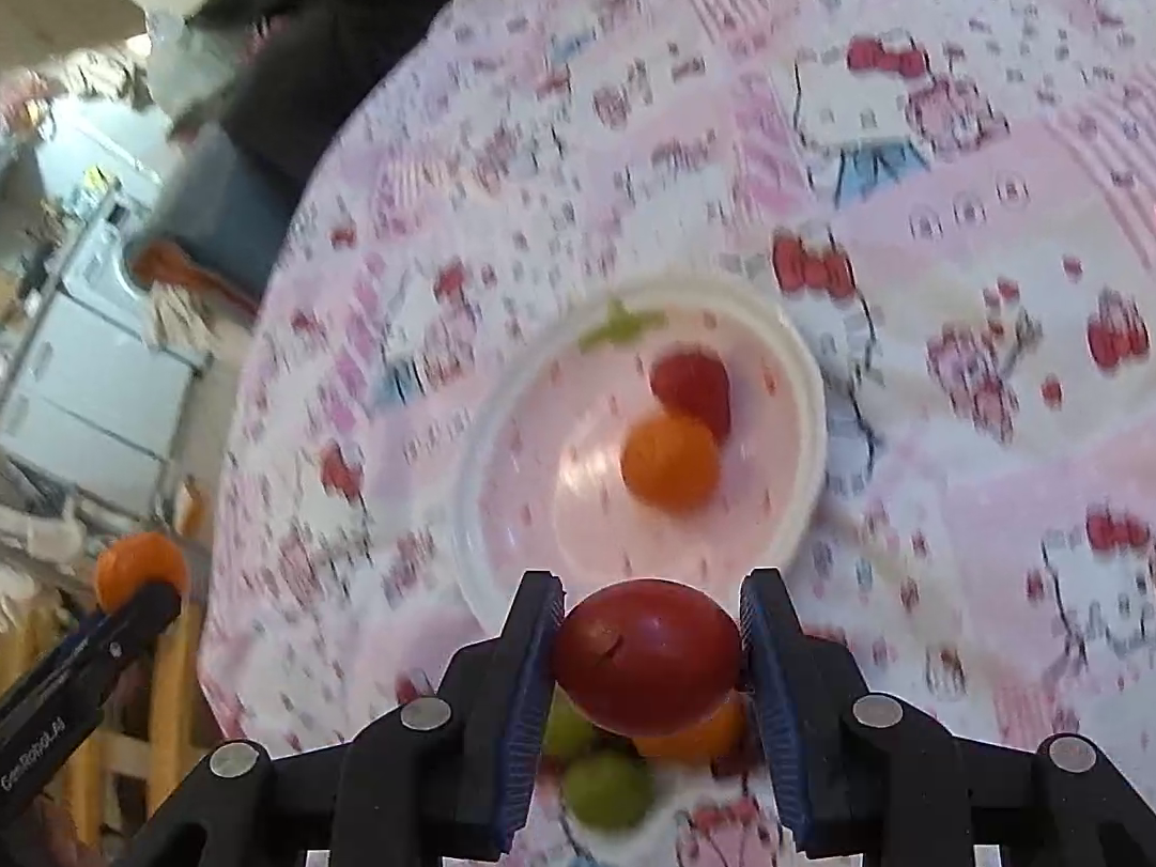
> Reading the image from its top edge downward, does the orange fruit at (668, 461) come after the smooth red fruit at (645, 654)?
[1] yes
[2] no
2
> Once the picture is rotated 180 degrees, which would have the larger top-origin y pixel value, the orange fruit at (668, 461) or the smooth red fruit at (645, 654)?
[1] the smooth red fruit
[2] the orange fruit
2
